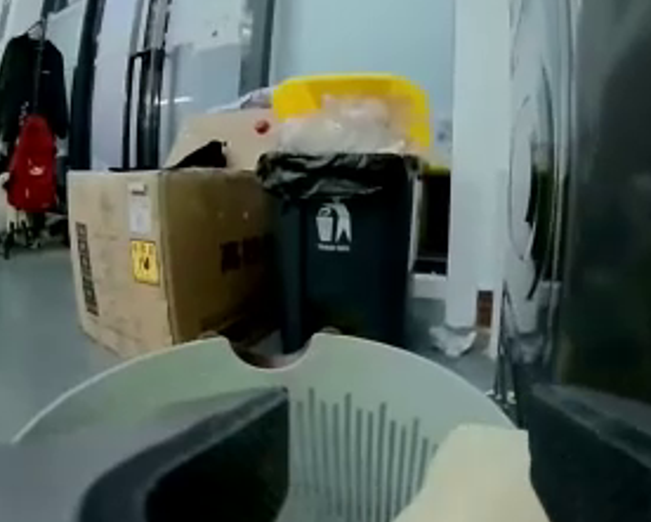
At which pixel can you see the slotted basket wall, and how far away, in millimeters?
[343, 435], 377 millimeters
